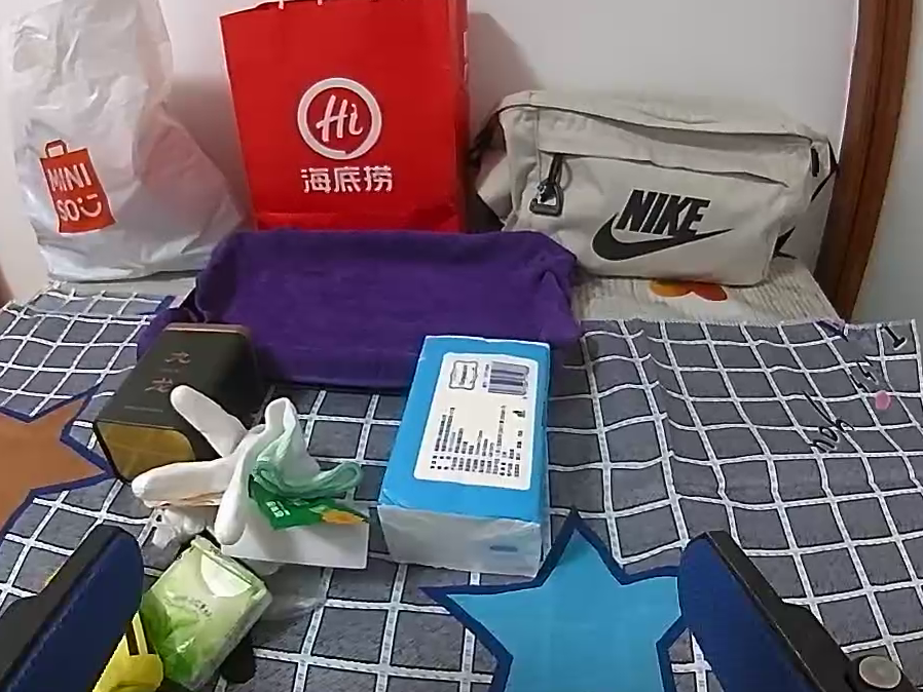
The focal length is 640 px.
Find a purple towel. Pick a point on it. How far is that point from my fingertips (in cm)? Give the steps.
Where the fingertips would meet: pixel (417, 525), depth ≈ 12.9 cm
Purple towel: pixel (333, 307), depth ≈ 59.0 cm
Ahead = object depth - fingertip depth = 59.0 - 12.9 = 46.1 cm
Right of the fingertips ≈ -7.4 cm
Down from the fingertips ≈ -7.8 cm
Straight-line distance = √(ahead² + right² + down²) = √(46.1² + (-7.4)² + (-7.8)²) = 47.3 cm
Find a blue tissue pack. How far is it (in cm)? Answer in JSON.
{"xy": [464, 488], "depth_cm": 33.6}
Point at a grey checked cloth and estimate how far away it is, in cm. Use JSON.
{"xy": [789, 437], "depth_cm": 41.3}
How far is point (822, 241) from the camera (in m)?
0.708
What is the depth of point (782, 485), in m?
0.379
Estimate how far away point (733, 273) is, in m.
0.595
